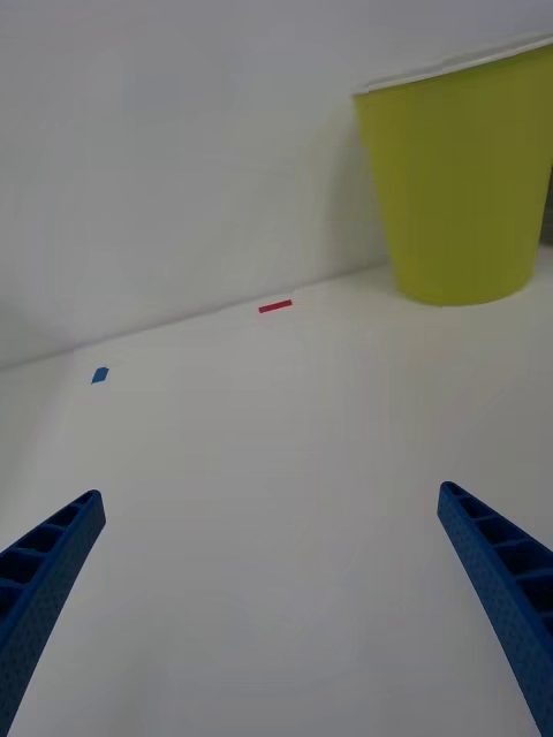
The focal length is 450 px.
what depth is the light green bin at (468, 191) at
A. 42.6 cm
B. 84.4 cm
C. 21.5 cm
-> A.
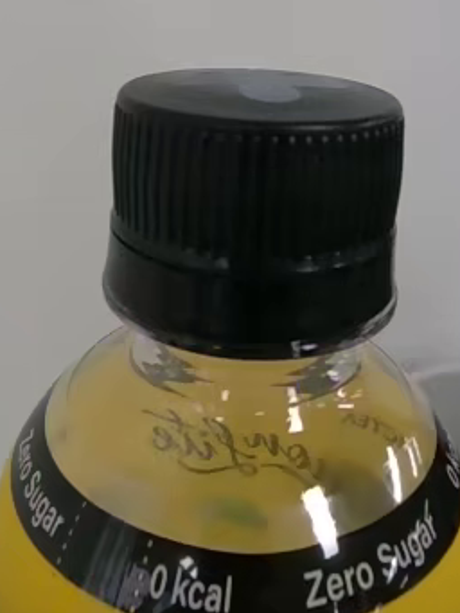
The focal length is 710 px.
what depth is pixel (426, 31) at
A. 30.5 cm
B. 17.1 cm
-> A.
